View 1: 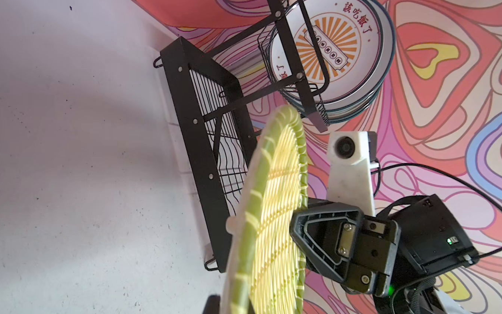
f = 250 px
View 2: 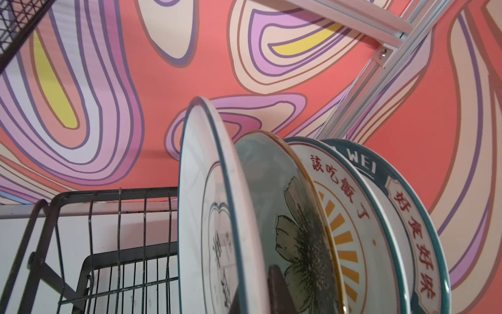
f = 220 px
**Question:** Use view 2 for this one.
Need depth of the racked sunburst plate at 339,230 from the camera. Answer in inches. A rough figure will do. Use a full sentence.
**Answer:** In camera coordinates, the racked sunburst plate at 339,230 has a depth of 7 in.

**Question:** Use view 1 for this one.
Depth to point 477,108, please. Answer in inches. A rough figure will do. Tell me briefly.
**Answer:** Looking through the camera, point 477,108 is about 25 in away.

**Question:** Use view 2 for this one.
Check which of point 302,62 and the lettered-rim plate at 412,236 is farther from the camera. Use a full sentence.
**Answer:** When point 302,62 and the lettered-rim plate at 412,236 are compared by camera distance, the farther is point 302,62.

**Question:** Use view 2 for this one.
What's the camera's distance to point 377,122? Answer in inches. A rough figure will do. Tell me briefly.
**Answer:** The camera is separated from point 377,122 by 15 in.

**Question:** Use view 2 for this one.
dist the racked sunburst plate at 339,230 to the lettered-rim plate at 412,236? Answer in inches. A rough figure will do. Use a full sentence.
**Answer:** From the racked sunburst plate at 339,230 to the lettered-rim plate at 412,236 it is 2 in.

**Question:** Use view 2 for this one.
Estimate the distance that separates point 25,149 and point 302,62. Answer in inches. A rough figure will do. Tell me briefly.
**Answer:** The distance of point 25,149 from point 302,62 is about 18 in.

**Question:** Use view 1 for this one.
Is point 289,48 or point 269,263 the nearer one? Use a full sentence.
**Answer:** For point 289,48 versus point 269,263, closer to the camera is point 269,263.

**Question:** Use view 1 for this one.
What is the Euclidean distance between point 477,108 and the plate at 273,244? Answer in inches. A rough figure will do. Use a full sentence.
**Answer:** Taking depth into account, point 477,108 and the plate at 273,244 are 28 in apart.

